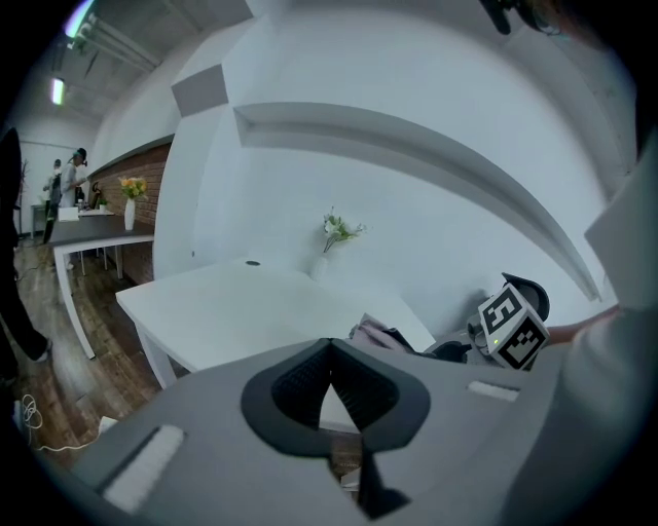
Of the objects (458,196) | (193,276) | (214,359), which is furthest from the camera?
(458,196)

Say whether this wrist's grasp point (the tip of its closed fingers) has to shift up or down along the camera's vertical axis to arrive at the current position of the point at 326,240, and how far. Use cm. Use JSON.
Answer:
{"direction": "up", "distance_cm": 14.8}

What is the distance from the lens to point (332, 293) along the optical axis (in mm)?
578

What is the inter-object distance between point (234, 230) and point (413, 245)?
0.887m

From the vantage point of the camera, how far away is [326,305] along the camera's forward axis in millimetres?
474

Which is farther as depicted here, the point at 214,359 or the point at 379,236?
the point at 379,236

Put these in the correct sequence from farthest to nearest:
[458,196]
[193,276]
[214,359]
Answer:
[458,196] > [193,276] > [214,359]

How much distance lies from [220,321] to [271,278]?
11.86 inches

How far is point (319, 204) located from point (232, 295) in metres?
0.502

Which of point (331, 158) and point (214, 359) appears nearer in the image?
point (214, 359)

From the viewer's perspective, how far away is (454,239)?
625 millimetres

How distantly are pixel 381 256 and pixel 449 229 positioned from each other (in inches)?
14.27

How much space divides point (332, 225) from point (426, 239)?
1.465 ft

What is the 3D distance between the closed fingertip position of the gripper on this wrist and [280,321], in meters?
0.266

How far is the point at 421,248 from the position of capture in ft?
2.138

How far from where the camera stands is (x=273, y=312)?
35.9 cm

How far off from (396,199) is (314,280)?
510mm

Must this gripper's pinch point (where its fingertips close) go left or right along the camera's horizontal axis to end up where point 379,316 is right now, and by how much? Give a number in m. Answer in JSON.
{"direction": "right", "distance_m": 0.157}

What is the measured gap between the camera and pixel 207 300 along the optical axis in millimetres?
314

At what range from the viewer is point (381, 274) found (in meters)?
0.693

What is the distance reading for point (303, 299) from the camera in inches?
18.58

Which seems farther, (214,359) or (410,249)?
(410,249)

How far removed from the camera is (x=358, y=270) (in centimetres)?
70.1

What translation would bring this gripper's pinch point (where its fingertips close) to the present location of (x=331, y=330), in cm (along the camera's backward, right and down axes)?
(-24.1, -0.2, 10.9)

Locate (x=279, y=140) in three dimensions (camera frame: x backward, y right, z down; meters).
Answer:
(-0.632, -0.247, -0.605)

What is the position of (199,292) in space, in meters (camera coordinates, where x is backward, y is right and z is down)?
(-0.333, -0.337, 0.079)

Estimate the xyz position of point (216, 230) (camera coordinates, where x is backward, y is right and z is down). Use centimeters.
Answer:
(-68.5, -57.5, -16.1)
